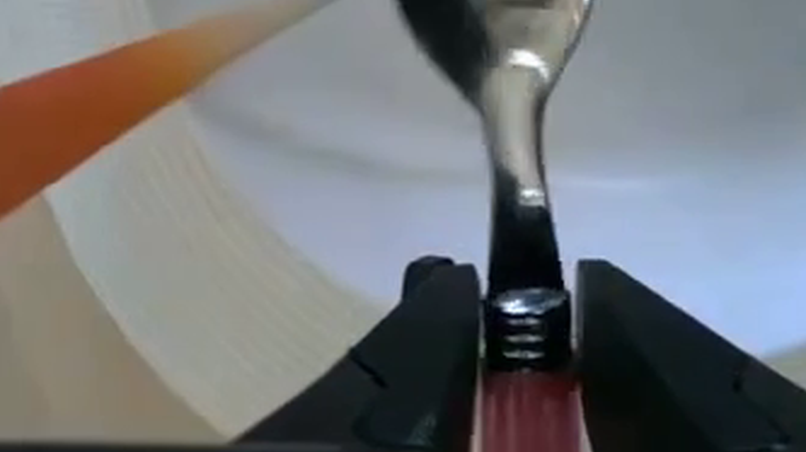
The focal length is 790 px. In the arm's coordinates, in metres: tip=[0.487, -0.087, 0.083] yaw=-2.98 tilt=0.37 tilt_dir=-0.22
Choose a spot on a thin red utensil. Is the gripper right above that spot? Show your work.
Thin red utensil: at (531, 416)
Going straight down, the gripper lands at: (616, 176)
Offset right in the image ≈ 0.005 m, after correcting for the viewing angle (in raw pixels, the point is left of the landing spot)
Offset up in the image ≈ -0.007 m
Image right, in the arm's axes = (cos(yaw), sin(yaw)) = (cos(-2.98), sin(-2.98)) = (-0.987, -0.161)
Image up, in the arm's axes = (-sin(yaw), cos(yaw)) = (0.161, -0.987)
Move = offset right * image right + offset up * image up = 0.005 * (-0.987, -0.161) + (-0.007) * (0.161, -0.987) = (-0.006, 0.006) m
Target = tip + move = (0.487, -0.087) + (-0.006, 0.006) = (0.481, -0.081) m
Length of the move = sqrt((-0.006)^2 + 0.006^2) = 0.008 m
Lined up (within 0.02 m)? 0.008 < 0.02, so yes
